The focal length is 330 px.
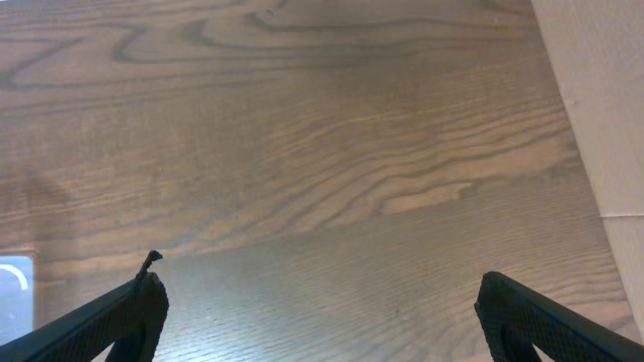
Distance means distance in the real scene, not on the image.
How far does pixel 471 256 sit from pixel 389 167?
14.5 cm

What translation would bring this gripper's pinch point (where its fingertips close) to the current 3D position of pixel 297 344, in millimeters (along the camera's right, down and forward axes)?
(-24, 150, 268)

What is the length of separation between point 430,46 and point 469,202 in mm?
209

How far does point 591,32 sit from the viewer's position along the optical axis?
37.7 cm

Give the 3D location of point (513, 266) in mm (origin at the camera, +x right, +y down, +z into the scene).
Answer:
(235, 106, 391)

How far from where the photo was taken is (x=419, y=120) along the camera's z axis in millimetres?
411

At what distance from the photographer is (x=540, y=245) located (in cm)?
39.7

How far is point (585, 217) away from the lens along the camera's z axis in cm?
40.6

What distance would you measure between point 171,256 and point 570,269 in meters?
0.475

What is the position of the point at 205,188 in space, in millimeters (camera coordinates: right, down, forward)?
(-133, 11, 383)

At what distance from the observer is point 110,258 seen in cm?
36.4

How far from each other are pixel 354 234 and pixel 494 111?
0.797 ft

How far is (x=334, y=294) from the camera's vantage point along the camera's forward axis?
37.4 cm

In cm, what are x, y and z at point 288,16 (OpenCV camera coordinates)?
(-4.0, -21.1, 42.2)

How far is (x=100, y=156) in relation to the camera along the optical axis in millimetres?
380

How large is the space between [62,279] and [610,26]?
66.5cm

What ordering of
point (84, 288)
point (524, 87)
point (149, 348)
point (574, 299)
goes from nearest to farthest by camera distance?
point (149, 348) < point (84, 288) < point (574, 299) < point (524, 87)

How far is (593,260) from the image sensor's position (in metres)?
0.398

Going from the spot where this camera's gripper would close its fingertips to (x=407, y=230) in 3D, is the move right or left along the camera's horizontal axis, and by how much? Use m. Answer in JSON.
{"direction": "right", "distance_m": 0.105}

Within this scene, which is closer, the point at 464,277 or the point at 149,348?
the point at 149,348

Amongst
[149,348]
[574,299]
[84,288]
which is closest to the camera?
[149,348]

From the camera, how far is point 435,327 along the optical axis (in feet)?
1.231

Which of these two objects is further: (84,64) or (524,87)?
(524,87)

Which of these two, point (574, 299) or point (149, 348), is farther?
point (574, 299)

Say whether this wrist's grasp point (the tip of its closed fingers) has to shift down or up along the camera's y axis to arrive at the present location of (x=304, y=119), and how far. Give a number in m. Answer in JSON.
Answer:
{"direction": "up", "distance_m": 0.109}

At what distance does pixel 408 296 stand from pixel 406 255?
0.151 feet

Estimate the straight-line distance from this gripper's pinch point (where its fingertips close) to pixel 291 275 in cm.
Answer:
29.1
